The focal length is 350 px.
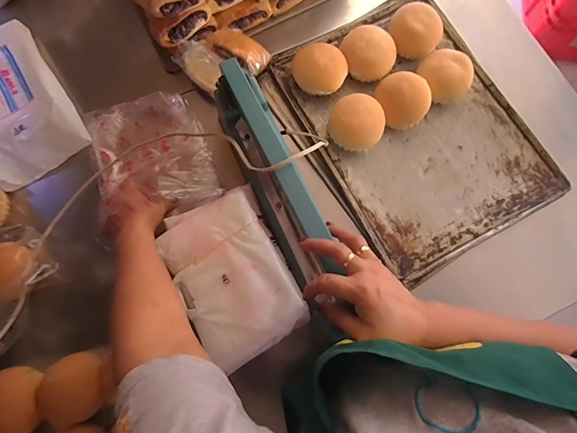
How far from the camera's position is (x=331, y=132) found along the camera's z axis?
59.1 centimetres

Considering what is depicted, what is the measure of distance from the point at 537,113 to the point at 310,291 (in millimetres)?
579

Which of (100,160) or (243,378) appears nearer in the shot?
(100,160)

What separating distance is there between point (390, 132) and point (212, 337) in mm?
438

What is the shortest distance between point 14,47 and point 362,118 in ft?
2.030

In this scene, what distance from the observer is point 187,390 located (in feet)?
0.852

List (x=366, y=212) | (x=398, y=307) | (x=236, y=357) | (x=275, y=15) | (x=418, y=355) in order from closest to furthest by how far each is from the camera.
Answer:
(x=418, y=355) < (x=398, y=307) < (x=236, y=357) < (x=366, y=212) < (x=275, y=15)

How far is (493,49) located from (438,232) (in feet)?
1.227

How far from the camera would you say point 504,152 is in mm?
599

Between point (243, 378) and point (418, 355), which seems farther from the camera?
point (243, 378)

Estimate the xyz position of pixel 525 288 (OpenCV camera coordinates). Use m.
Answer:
(0.521, 0.159, 0.776)

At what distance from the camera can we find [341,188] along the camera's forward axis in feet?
1.912

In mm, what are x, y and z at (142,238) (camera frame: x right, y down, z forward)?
(-185, 28, 446)

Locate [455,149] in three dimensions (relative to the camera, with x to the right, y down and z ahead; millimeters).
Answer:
(287, -115, 606)

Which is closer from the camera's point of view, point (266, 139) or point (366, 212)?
point (266, 139)

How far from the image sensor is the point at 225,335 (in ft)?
1.489

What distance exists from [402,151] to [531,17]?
4.489 feet

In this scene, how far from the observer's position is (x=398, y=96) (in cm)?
56.5

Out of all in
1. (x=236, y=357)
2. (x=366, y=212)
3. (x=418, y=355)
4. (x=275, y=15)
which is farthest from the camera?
(x=275, y=15)

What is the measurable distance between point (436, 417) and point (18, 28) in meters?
0.860

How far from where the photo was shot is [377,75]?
0.597m

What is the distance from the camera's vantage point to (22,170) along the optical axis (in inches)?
23.57

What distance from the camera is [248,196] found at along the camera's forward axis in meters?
0.518
